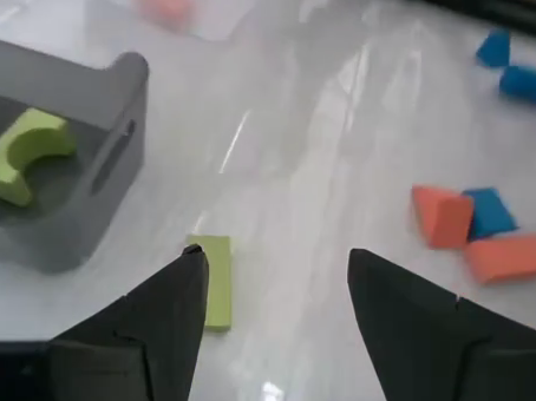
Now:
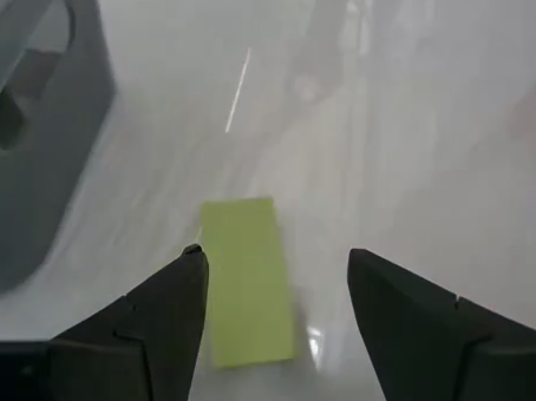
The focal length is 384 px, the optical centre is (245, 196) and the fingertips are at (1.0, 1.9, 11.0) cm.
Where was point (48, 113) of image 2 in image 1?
[115, 171]
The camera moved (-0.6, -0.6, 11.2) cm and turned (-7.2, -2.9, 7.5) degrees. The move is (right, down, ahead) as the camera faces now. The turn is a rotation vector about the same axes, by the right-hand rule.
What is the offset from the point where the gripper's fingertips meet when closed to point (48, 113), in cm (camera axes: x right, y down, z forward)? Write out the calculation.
Match in image 1: (115, 171)
Lens distortion: small
Corrected for the turn = (115, 171) rotated by (7.2, 2.9, -7.5) degrees = (129, 139)
Shift in x = 129 - 48 = 81 px
Pixels from centre = 129 - 245 = -116 px
Depth = (focal length * move right - pixels from centre * move ahead) / shift = (384 * (-0.6) - (-116) * 11.2) / 81 = (-230.4 - (-1299.2)) / 81 = 1068.8 / 81 = 13.2 cm
Right of the camera = (x - centre x) * depth / focal length = (48 - 245) * 13.2 / 384 = -6.8 cm
Down from the camera = (y - centre y) * depth / focal length = (113 - 196) * 13.2 / 384 = -2.9 cm
From the fingertips = (right, down, depth) - fingertips = (-6.8, -2.9, 13.2) - (1.0, 1.9, 11.0) = (-7.8, -4.8, 2.2) cm
Is that point where the fingertips would close? no
